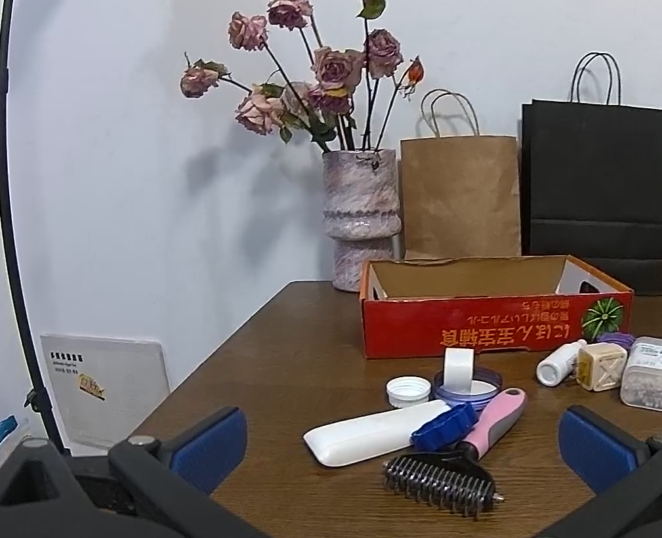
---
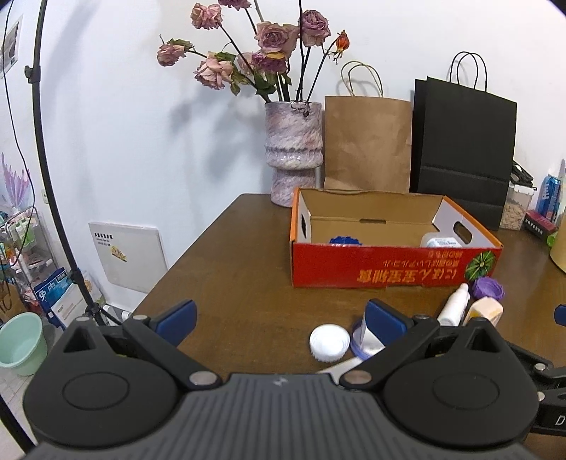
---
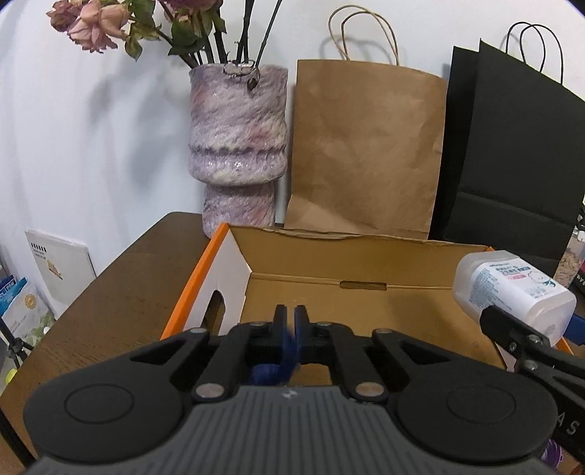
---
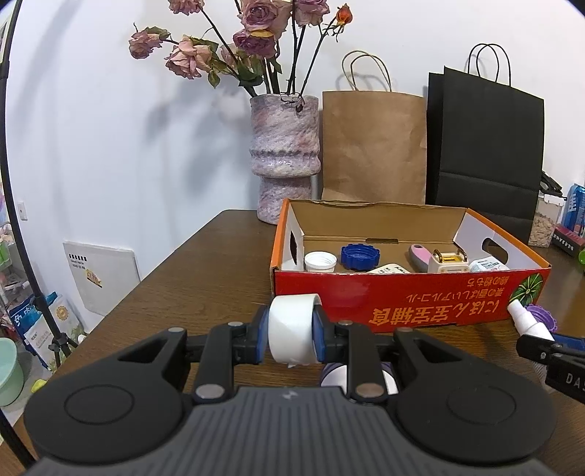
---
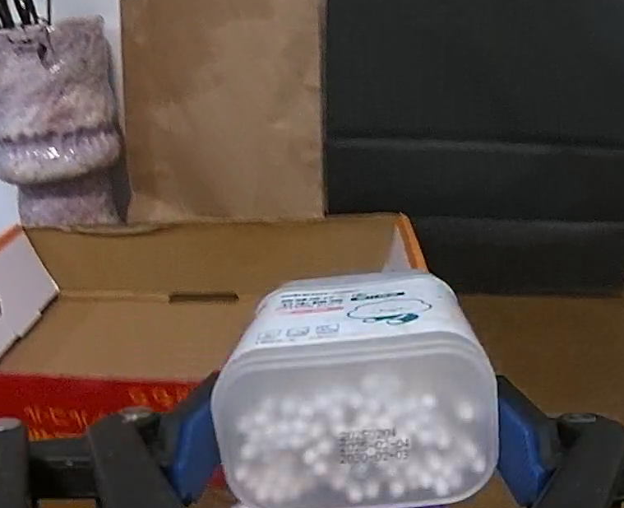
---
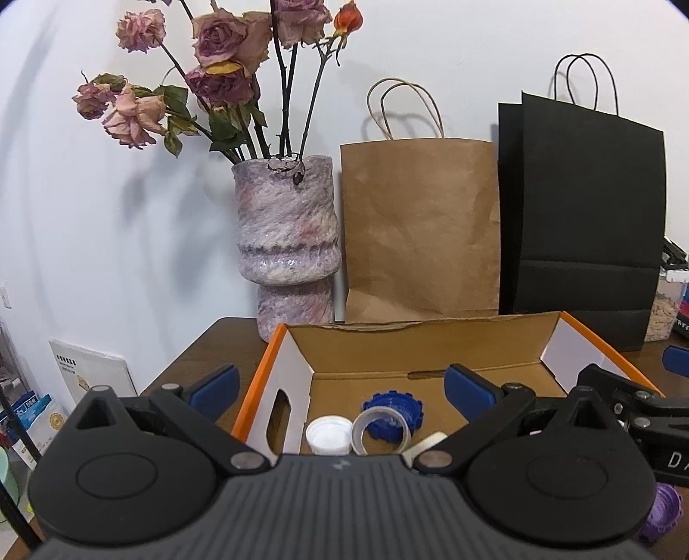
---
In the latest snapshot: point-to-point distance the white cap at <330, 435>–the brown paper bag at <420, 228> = 26.4 cm
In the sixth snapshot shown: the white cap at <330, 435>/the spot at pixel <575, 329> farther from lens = The spot at pixel <575, 329>
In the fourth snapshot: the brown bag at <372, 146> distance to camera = 47.7 cm
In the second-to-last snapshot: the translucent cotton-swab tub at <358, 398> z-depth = 11.1 cm
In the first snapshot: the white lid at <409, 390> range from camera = 44.5 cm
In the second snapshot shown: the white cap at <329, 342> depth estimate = 25.0 cm
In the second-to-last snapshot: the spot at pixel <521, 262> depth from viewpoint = 48.8 cm
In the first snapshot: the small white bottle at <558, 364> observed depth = 44.5 cm
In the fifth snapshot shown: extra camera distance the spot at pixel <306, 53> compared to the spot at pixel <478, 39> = 7.6 cm
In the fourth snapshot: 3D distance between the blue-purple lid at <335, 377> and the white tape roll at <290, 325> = 6.8 cm
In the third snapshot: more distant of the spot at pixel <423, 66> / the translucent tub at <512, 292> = The spot at pixel <423, 66>
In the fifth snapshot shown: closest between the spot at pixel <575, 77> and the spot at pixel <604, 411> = The spot at pixel <604, 411>
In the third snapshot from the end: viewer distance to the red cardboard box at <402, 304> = 23.1 cm
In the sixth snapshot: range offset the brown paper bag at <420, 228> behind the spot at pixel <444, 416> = 10.3 cm
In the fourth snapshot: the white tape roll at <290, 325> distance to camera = 12.5 cm
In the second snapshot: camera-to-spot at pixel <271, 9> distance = 49.1 cm
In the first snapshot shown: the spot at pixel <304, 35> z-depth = 80.9 cm
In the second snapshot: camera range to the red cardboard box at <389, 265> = 32.5 cm
